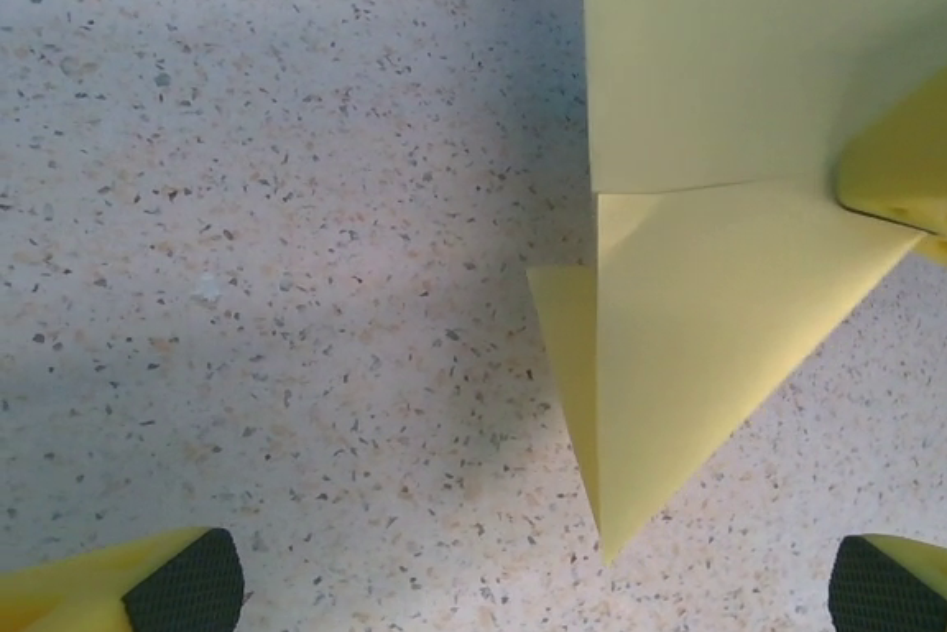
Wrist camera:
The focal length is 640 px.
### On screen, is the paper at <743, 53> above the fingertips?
yes

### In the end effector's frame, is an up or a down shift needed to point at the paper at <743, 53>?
up

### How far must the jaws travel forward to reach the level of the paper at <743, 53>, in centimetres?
12.1 cm

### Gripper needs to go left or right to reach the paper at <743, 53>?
right

